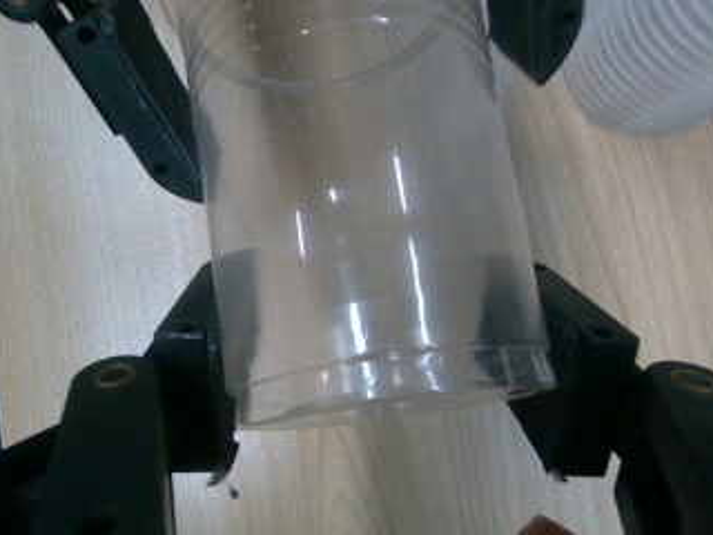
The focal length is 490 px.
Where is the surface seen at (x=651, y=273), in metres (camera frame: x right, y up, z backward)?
(0.121, -0.002, -0.207)

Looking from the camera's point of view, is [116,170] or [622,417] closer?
[622,417]

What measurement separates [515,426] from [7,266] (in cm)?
21.2

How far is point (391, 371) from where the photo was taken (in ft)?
0.215

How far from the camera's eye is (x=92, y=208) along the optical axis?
18.7 cm

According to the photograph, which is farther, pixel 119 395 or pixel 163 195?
pixel 163 195

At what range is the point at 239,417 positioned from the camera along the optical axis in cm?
7.2

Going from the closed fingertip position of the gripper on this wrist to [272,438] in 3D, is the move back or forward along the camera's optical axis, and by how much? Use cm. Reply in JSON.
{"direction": "forward", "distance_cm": 7.5}

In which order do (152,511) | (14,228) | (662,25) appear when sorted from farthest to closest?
(14,228)
(662,25)
(152,511)

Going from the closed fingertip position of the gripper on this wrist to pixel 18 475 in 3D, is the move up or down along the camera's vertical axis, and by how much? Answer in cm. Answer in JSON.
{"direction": "down", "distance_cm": 2.1}

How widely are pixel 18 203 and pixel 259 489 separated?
0.149 metres

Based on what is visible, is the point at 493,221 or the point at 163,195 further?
the point at 163,195

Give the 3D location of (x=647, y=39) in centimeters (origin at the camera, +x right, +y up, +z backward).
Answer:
(9.4, 7.4, -16.3)

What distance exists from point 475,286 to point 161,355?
0.047 meters

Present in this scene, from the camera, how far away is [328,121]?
7.2 cm

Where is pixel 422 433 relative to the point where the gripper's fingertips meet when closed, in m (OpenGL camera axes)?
(0.025, -0.059, -0.081)

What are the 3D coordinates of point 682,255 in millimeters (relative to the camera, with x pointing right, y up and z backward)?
(134, 5, -209)

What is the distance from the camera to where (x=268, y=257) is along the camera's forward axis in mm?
72

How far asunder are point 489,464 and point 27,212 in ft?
0.687

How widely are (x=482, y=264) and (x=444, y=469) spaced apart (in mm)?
146

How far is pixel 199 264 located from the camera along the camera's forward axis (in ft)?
0.621

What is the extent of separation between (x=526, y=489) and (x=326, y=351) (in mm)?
166

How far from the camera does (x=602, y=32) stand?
18.1 cm

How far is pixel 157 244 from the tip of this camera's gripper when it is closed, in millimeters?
111

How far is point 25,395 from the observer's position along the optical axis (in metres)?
0.180

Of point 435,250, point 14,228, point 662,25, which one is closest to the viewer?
point 435,250

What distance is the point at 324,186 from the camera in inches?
2.79
